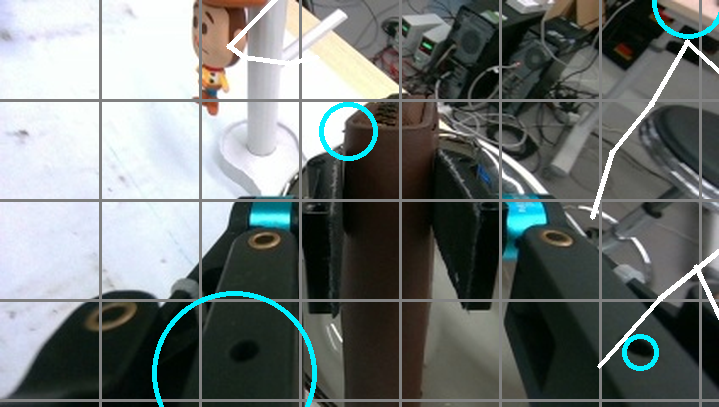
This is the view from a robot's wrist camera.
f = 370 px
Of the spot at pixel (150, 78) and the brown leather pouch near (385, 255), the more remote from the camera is the spot at pixel (150, 78).
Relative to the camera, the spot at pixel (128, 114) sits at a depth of 27.5 centimeters.
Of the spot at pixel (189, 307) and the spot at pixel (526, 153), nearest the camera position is the spot at pixel (189, 307).
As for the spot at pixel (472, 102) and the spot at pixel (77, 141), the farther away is the spot at pixel (472, 102).
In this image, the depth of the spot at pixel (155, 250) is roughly 21.6 centimeters.
